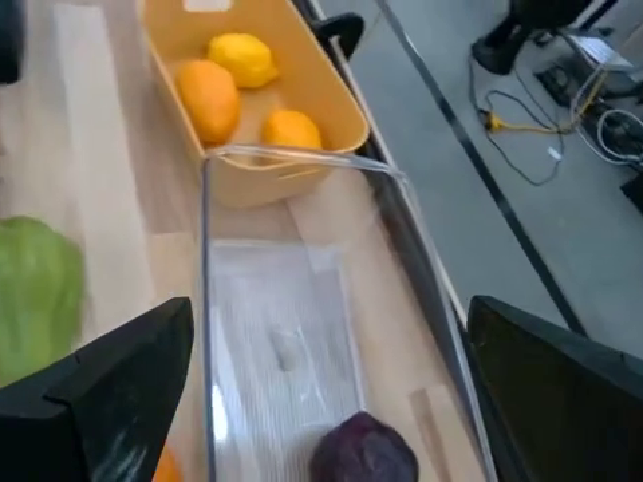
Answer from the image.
Would the right arm have the shorter reach to the orange fruit at column 206, row 86, if arms stood at the photo's left and right edges? no
If a curtain were drawn across the photo starting from the right edge, would the green squash at column 19, row 261 be hidden before the centre is? no
Annotating this image, I draw a line starting at the gripper and ending at the green squash at column 19, row 261. Does it head left or right? left
Splitting the photo into two halves along a vertical line through the gripper, is the orange fruit at column 206, row 86 found in the left or right part? left
